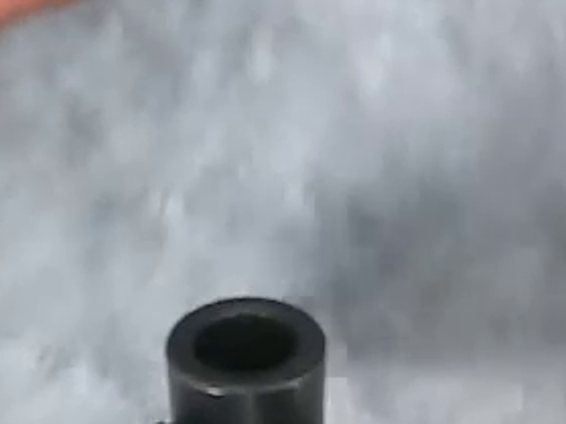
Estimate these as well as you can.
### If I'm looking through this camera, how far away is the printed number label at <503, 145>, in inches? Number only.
no printed number label in this image

